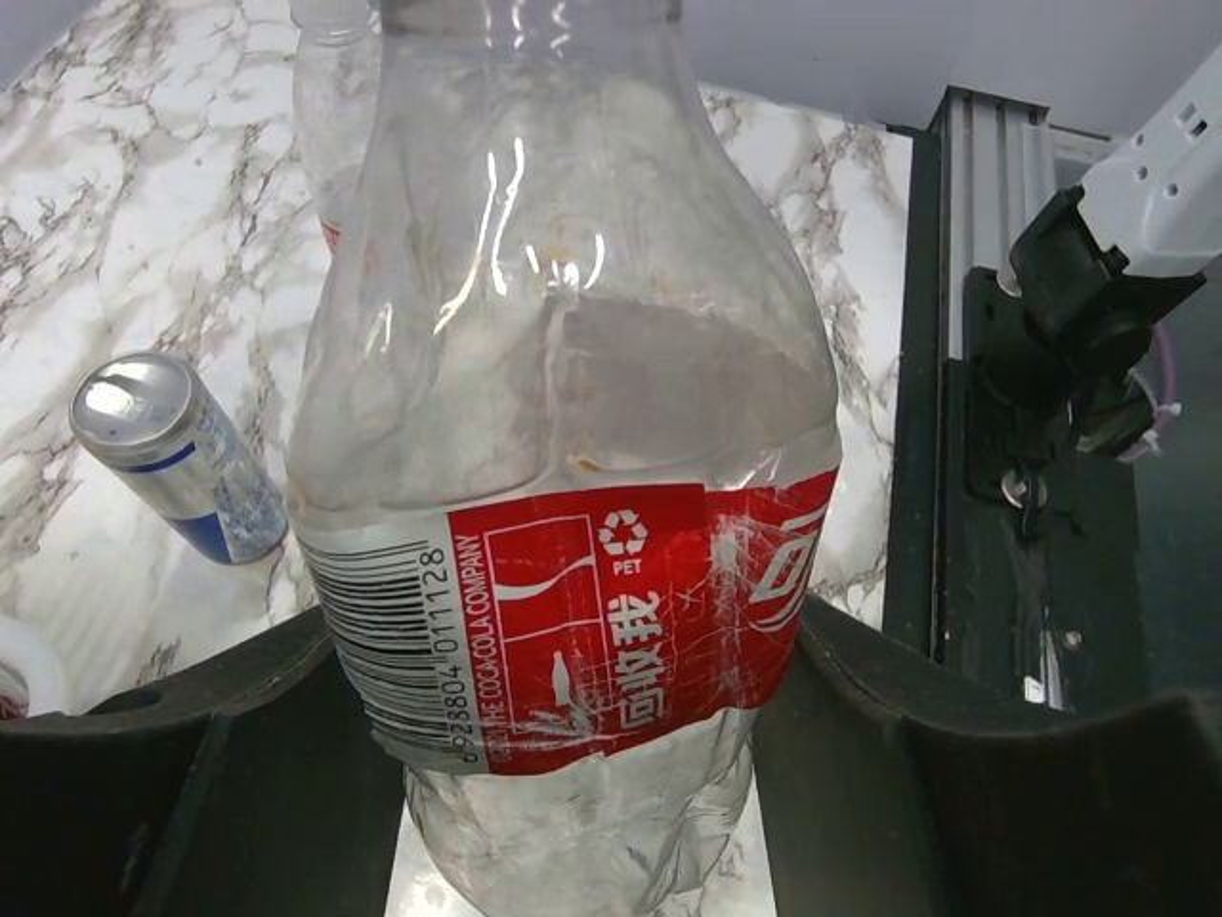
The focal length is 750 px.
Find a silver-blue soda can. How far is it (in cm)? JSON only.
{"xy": [146, 419], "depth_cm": 30.3}
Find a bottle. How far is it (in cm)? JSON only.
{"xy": [566, 444], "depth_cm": 7.1}
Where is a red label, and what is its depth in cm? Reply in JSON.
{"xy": [631, 612], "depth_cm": 7.4}
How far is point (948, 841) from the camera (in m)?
0.06
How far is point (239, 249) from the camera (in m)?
0.52
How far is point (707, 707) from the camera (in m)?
0.09
